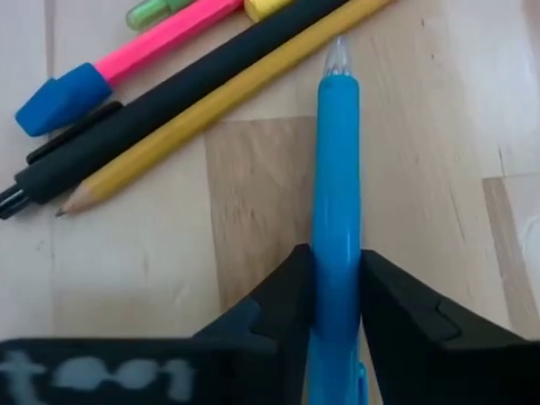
How far from the tips of my gripper is the blue pen at (336, 369)?
A. 3cm
B. 2cm
A. 3cm
